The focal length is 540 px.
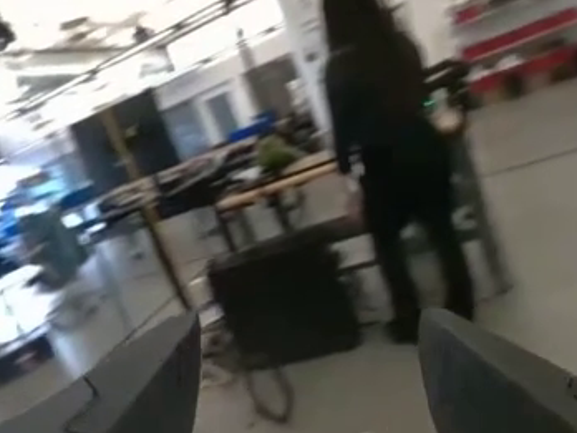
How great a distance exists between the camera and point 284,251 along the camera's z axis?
8.470 ft

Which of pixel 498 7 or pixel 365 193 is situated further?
pixel 498 7

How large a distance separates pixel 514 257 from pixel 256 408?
158.1 centimetres

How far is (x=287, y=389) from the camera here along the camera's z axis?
2.469 meters

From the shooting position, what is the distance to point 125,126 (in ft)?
9.213

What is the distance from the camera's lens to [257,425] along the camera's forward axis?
88.33 inches

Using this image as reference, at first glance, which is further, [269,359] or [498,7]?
[498,7]

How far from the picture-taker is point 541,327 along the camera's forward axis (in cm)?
220.8

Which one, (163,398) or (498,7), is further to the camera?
(498,7)

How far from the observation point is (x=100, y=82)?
5092mm

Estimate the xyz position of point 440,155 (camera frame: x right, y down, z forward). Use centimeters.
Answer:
(56.2, -22.6, 204.0)

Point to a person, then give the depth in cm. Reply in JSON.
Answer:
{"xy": [392, 186], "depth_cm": 205.9}

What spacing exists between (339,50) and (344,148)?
1.154 ft

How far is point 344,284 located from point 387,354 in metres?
0.376

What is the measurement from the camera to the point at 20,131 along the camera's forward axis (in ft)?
16.331

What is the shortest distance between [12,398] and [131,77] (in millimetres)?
3056

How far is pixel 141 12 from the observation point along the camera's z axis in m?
5.064

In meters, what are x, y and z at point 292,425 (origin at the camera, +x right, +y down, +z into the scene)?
(0.015, 0.852, 2.154)
